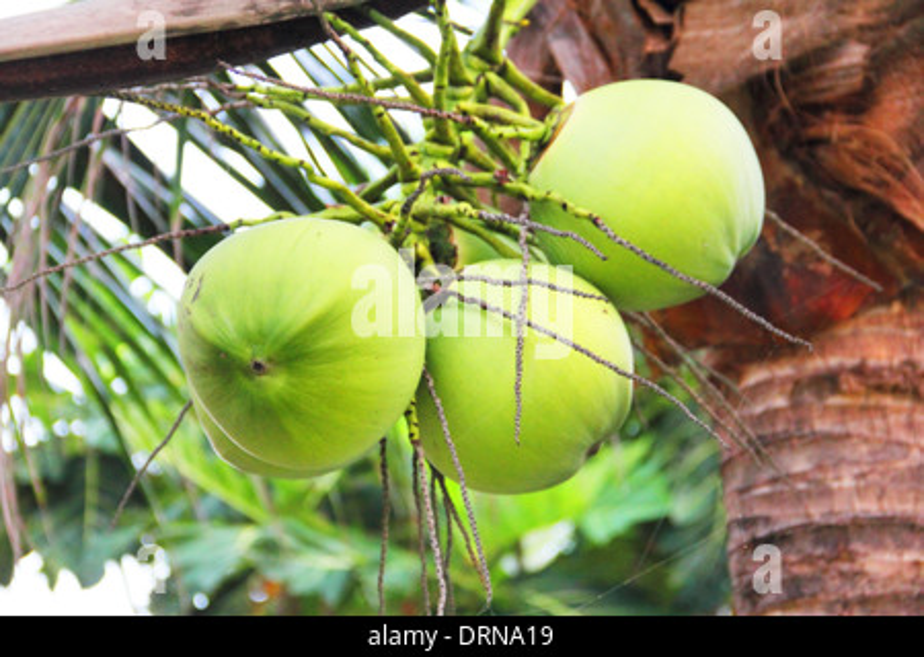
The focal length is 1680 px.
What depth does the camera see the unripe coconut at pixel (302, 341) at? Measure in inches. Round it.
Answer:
I'd say 48 in.
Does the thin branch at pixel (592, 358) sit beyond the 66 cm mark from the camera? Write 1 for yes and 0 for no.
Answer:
1
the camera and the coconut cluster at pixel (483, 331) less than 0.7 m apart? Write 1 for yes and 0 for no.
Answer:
0
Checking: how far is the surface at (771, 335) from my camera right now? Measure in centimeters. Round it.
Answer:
It's roughly 164 cm from the lens.
